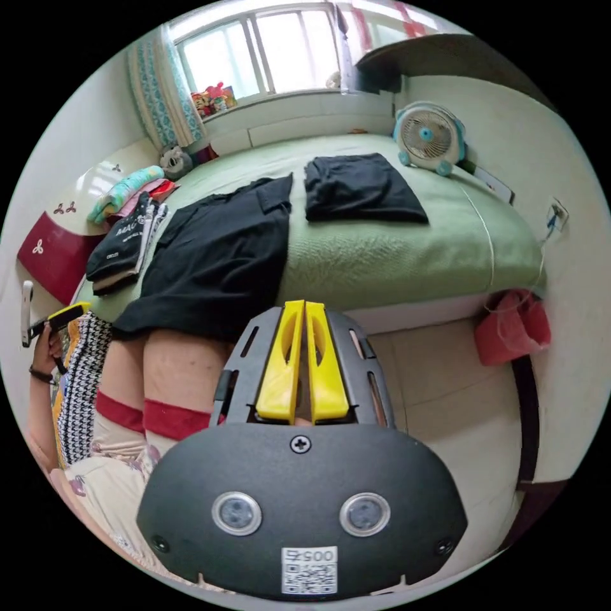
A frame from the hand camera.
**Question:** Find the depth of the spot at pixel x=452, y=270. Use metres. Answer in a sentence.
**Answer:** The distance from the camera to the spot at pixel x=452, y=270 comes out to 0.325 m.

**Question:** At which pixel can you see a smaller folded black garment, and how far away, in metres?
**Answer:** x=360, y=188, 0.379 m

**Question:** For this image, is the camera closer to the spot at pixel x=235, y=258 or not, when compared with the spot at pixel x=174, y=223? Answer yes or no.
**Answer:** yes

